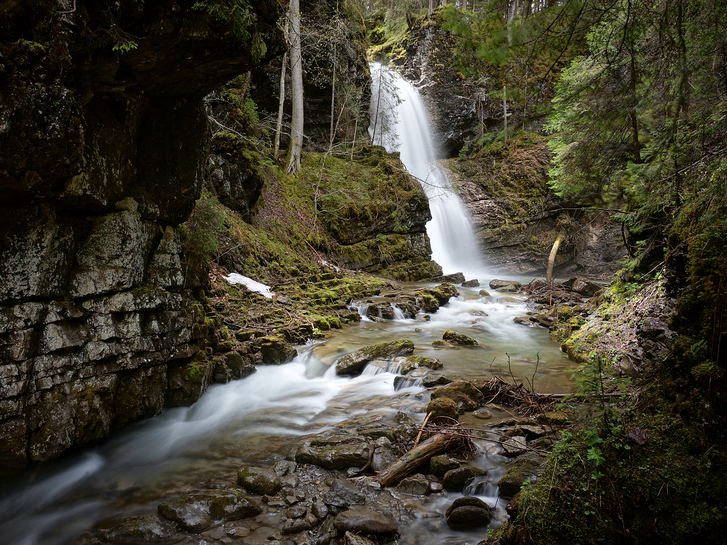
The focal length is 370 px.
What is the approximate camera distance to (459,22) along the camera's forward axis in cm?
321

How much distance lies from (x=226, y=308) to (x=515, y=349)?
681 centimetres

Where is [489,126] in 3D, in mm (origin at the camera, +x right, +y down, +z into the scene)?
(8989, -10436, 26735)

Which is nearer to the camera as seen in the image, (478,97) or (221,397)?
(221,397)

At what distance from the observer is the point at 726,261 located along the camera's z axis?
2661mm

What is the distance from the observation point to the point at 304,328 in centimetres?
874

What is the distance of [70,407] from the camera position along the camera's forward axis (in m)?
3.93

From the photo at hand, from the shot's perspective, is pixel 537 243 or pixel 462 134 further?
pixel 462 134

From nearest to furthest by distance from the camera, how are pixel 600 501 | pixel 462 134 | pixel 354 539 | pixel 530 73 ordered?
pixel 600 501 < pixel 354 539 < pixel 530 73 < pixel 462 134

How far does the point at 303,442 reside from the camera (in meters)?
5.00

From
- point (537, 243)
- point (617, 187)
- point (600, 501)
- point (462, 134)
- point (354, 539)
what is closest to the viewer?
point (600, 501)

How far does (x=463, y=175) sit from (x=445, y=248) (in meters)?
6.02

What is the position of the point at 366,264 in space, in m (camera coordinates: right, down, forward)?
(0.11, -0.35, 16.55)

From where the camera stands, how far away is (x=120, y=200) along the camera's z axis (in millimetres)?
4570

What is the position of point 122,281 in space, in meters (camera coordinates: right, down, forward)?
(-2.98, 0.11, 4.51)

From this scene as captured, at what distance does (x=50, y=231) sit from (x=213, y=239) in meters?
2.74

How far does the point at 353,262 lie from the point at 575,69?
1062 cm

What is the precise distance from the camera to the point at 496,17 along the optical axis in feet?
10.5

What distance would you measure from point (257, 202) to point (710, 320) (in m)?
12.5

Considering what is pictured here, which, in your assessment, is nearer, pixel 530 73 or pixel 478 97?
pixel 530 73

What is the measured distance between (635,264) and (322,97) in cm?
1702

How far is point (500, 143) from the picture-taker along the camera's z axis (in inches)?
154

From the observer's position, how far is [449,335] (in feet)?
31.2
